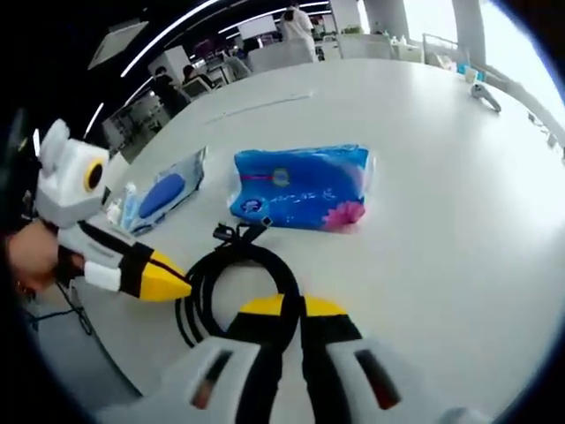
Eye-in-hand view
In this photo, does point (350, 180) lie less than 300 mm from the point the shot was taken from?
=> yes
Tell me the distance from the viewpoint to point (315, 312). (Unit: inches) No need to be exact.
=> approximately 3 in
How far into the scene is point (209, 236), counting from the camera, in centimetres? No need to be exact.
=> approximately 18 cm
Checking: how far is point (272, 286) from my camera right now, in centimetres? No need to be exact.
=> approximately 14 cm
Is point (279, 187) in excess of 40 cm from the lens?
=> no
